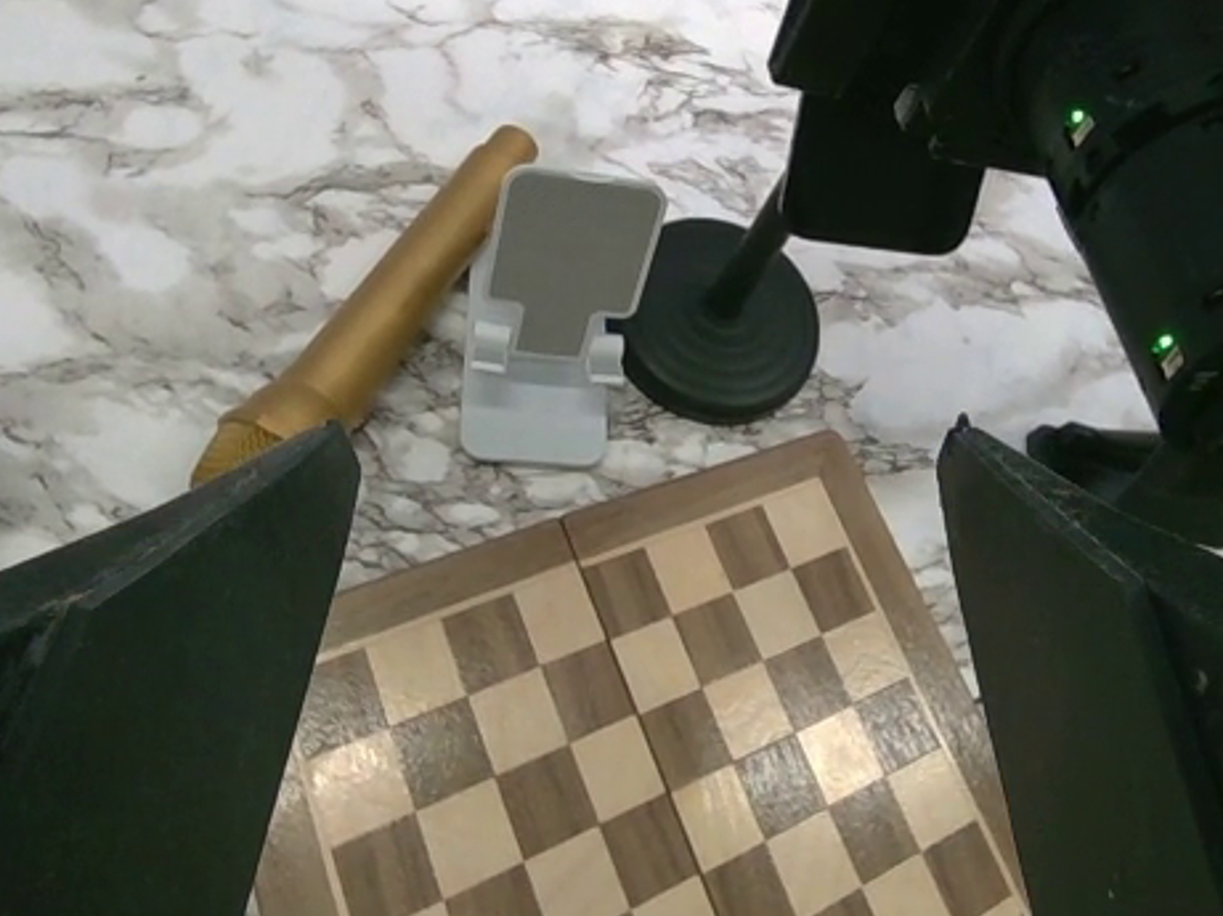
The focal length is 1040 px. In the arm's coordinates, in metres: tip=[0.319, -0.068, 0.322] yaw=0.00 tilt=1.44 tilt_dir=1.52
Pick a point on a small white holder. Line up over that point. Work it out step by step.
Small white holder: at (561, 266)
Spot straight below the gripper: (441, 765)
Offset right in the image ≈ 0.021 m
Offset up in the image ≈ 0.181 m
Image right, in the arm's axes = (cos(yaw), sin(yaw)) = (cos(0.00), sin(0.00)) = (1.000, 0.000)
Image up, in the arm's axes = (-sin(yaw), cos(yaw)) = (0.000, 1.000)
Move = offset right × image right + offset up × image up = 0.021 × (1.000, 0.000) + 0.181 × (0.000, 1.000) = (0.021, 0.181) m
Goal = tip + move = (0.319, -0.068) + (0.021, 0.181) = (0.340, 0.113) m
Length of the move = √(0.021² + 0.181²) = 0.182 m
Lined up before moving (within 0.02 m)? 0.182 ≥ 0.02, so no
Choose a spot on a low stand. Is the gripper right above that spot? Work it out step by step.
Low stand: at (720, 338)
Spot straight below the gripper: (441, 765)
Offset right in the image ≈ 0.112 m
Offset up in the image ≈ 0.201 m
Image right, in the arm's axes = (cos(yaw), sin(yaw)) = (cos(0.00), sin(0.00)) = (1.000, 0.000)
Image up, in the arm's axes = (-sin(yaw), cos(yaw)) = (0.000, 1.000)
Move = offset right × image right + offset up × image up = 0.112 × (1.000, 0.000) + 0.201 × (0.000, 1.000) = (0.112, 0.201) m
Goal = tip + move = (0.319, -0.068) + (0.112, 0.201) = (0.431, 0.133) m
Length of the move = √(0.112² + 0.201²) = 0.230 m
Lined up (within 0.02 m)? 0.230 ≥ 0.02, so no
